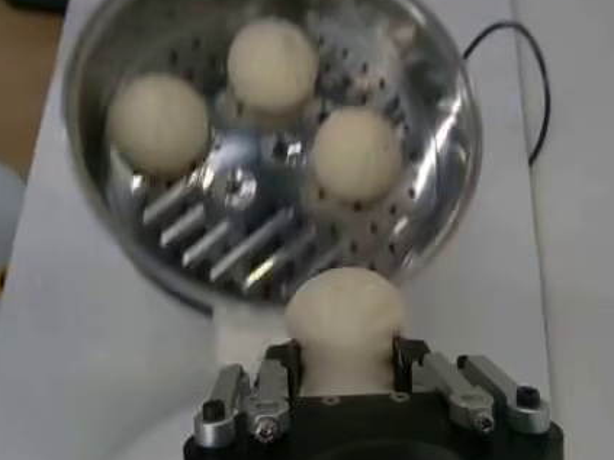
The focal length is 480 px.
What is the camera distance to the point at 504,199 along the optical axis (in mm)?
615

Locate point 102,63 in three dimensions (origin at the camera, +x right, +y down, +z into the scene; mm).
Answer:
(-152, -124, 363)

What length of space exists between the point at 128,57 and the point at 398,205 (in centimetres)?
25.2

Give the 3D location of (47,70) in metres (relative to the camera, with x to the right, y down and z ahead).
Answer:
(-0.743, -0.457, 1.398)

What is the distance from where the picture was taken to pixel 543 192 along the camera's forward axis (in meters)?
0.619

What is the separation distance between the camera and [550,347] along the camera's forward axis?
564mm

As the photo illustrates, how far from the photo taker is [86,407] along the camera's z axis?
465 mm

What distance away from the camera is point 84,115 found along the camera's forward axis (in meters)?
0.345

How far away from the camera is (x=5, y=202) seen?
102.3 centimetres

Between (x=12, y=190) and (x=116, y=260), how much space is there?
68.3 cm

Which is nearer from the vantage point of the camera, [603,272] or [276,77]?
[276,77]

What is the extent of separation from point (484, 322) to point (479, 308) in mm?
18

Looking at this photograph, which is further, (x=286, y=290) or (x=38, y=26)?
(x=38, y=26)

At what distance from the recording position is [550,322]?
0.571 meters

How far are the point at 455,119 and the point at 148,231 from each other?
257mm

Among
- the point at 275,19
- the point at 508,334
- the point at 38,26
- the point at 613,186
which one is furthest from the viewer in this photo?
the point at 38,26

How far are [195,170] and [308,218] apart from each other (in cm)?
10.1

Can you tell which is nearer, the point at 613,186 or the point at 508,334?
the point at 508,334

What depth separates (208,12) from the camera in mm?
418

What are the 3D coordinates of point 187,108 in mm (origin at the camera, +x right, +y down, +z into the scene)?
(-93, -95, 379)

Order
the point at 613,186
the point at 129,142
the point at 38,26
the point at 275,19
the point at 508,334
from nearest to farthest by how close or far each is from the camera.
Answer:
1. the point at 129,142
2. the point at 275,19
3. the point at 508,334
4. the point at 613,186
5. the point at 38,26

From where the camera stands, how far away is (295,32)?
1.333 ft

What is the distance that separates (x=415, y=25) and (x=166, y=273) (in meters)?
0.278
